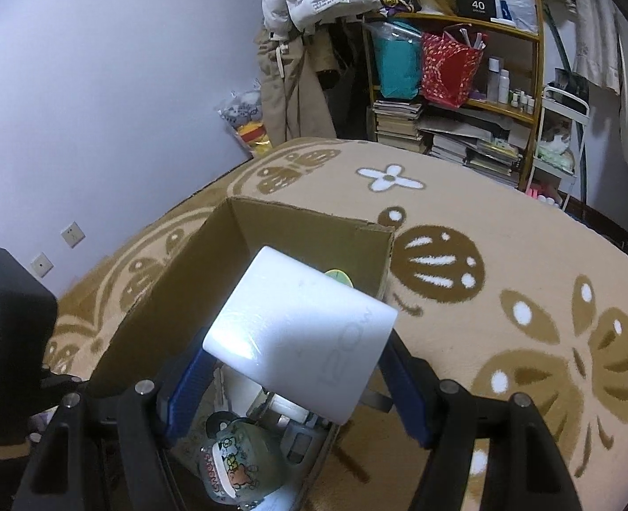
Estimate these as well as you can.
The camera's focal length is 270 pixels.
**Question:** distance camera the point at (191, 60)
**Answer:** Roughly 0.885 metres from the viewpoint.

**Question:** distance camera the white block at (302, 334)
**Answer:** Roughly 0.093 metres from the viewpoint.

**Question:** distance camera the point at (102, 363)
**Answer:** Roughly 0.129 metres from the viewpoint.

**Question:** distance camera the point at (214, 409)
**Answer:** Roughly 0.189 metres from the viewpoint.

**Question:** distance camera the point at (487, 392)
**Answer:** Roughly 0.185 metres from the viewpoint.

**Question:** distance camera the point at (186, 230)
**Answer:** Roughly 0.411 metres from the viewpoint.

